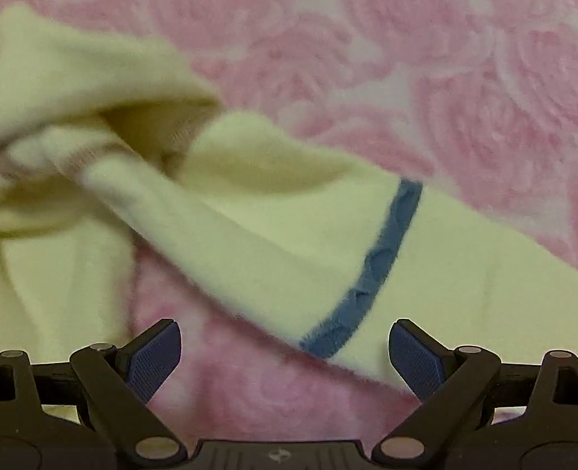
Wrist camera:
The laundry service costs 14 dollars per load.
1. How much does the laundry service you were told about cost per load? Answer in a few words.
14 dollars per load
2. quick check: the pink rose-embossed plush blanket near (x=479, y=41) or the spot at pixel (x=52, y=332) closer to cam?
the spot at pixel (x=52, y=332)
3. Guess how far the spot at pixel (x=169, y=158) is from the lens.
7.6 inches
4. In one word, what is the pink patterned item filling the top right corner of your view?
Blanket
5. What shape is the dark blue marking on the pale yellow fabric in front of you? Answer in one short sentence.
It is a long, narrow strip.
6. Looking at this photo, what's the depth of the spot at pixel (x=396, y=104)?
9.4 inches
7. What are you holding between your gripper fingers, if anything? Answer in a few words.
Nothing between the fingers
